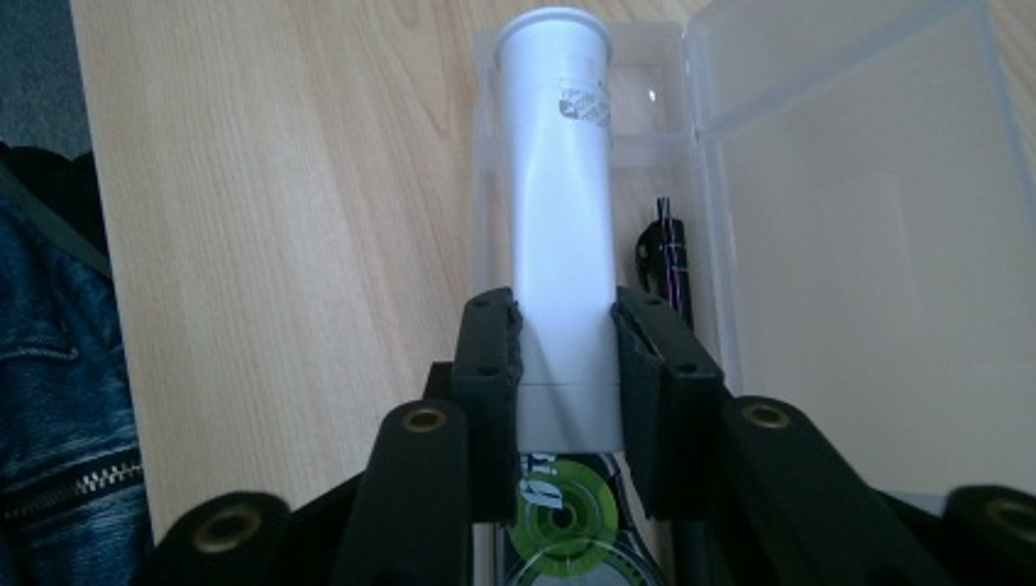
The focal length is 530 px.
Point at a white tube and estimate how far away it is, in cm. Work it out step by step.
Pixel: (550, 42)
Opposite edges: (514, 231), (612, 228)
Span in pixels = √((612 - 514)² + (231 - 228)²) = 98 px
True span ≈ 1.6 cm
Distance from the camera = focal length × true span / span in pixels = 530 × 1.6 / 98 = 8.7 cm
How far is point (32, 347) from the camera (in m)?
0.21
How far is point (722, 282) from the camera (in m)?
0.18
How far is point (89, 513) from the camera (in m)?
0.19
